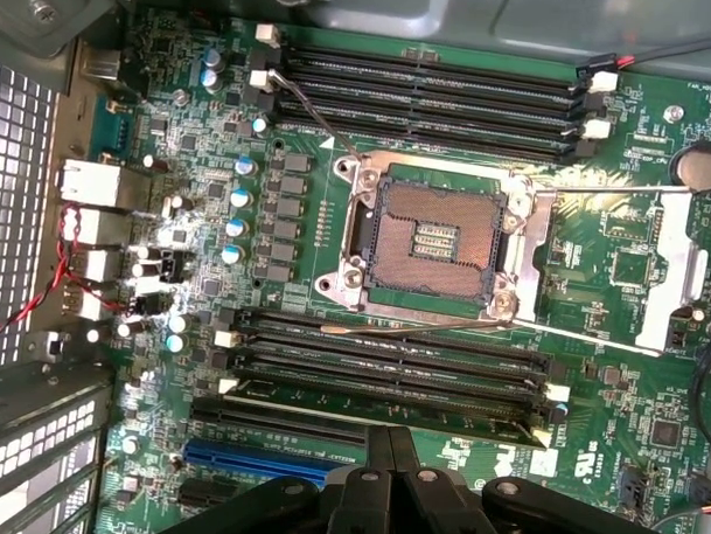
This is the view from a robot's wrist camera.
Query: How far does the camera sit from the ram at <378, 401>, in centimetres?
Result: 21.6
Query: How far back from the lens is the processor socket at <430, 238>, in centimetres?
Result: 21.4
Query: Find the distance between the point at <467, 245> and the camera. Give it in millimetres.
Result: 213
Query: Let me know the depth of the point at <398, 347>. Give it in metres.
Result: 0.216
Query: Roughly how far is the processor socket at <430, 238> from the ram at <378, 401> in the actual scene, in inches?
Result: 3.1
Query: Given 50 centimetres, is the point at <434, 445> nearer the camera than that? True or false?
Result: true
